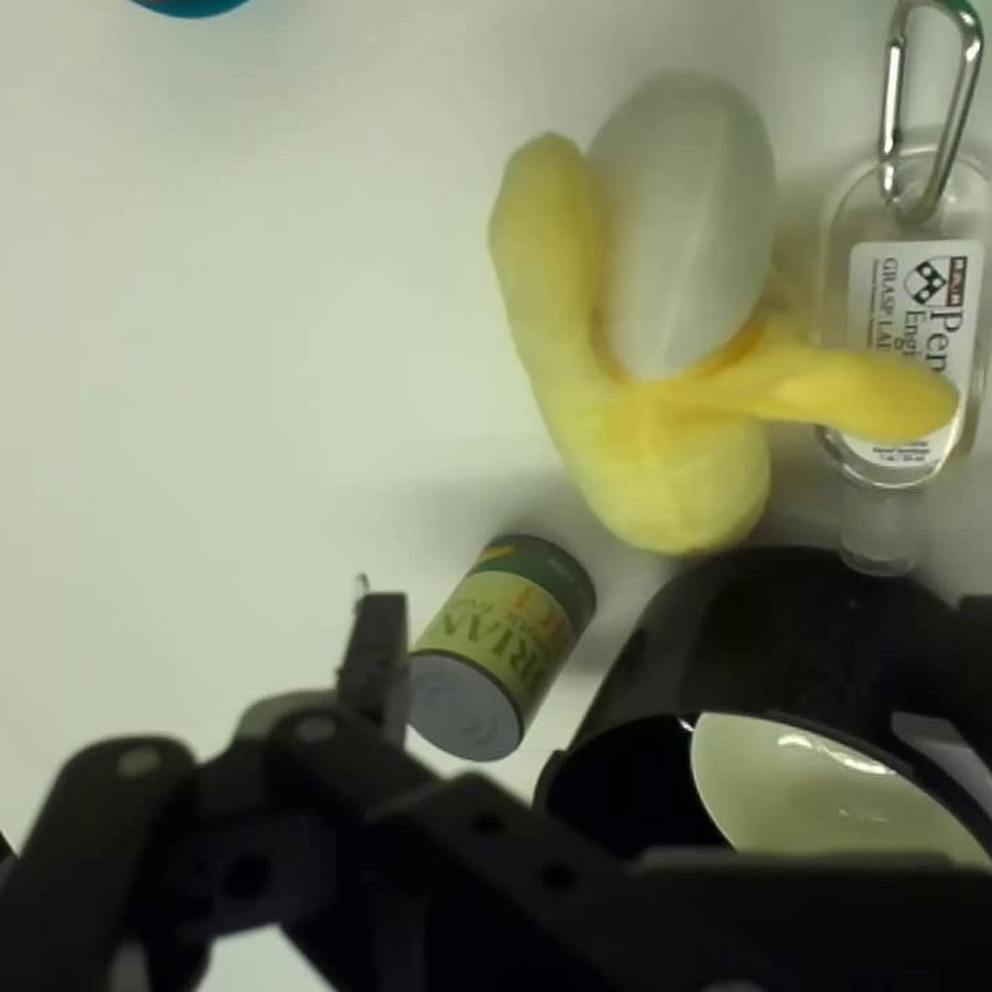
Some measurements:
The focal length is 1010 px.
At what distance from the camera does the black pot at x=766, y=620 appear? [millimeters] ~252 mm
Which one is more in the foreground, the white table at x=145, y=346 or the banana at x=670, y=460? the banana
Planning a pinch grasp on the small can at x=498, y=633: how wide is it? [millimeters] ~40 mm
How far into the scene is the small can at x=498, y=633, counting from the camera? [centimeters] ~30 cm
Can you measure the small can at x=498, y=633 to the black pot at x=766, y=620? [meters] ~0.08 m
